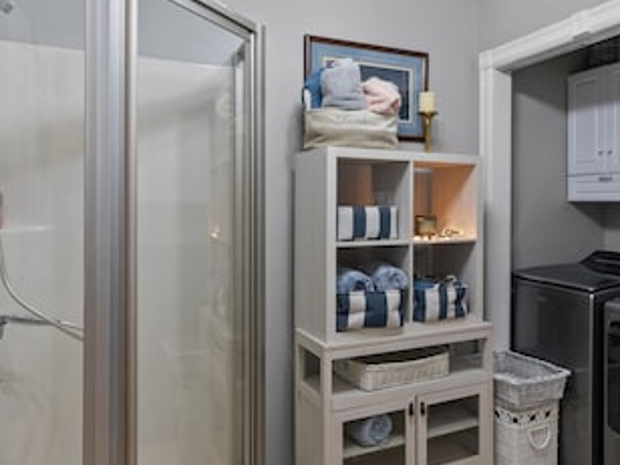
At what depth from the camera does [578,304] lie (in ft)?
7.23

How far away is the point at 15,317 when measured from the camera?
75.2 inches

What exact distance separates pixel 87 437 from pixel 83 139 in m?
0.72

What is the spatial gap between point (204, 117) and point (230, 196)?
279 mm

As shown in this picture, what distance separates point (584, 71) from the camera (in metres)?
2.76

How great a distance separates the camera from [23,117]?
1823 millimetres

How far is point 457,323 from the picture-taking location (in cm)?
229

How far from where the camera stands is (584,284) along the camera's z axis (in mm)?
2229

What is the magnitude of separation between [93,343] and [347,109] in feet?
4.21

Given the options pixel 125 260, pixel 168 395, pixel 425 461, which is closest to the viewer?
pixel 125 260

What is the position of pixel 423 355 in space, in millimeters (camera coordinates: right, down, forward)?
(529, 551, 2448)

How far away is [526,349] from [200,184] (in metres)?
1.69

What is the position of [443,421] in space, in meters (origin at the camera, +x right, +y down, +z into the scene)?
(0.59, 0.81, 2.33)

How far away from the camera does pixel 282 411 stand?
8.21 ft

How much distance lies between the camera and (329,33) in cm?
248

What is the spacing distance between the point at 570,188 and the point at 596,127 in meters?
0.36

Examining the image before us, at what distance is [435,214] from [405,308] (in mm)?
594

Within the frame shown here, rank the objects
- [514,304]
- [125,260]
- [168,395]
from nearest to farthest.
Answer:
[125,260] < [168,395] < [514,304]

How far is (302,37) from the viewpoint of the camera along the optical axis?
96.2 inches

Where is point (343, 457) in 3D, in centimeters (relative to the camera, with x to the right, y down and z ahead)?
(15, 86, 215)

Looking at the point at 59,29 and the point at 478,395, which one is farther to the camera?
the point at 478,395

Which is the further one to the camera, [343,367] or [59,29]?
[343,367]

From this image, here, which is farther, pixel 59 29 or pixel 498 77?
pixel 498 77
